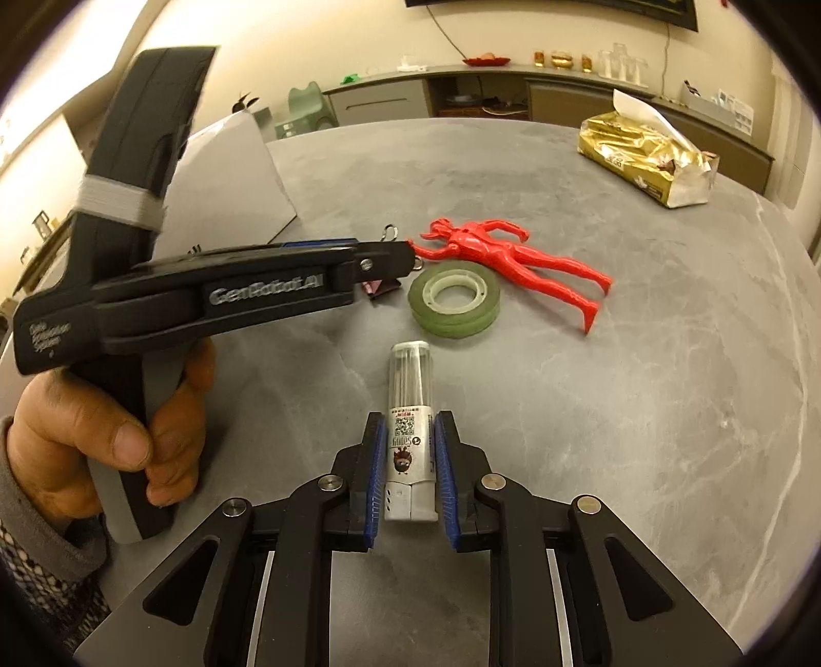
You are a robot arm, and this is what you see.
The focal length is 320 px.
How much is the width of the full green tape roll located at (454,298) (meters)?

about 0.048 meters

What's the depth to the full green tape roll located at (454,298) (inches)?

about 6.6 inches

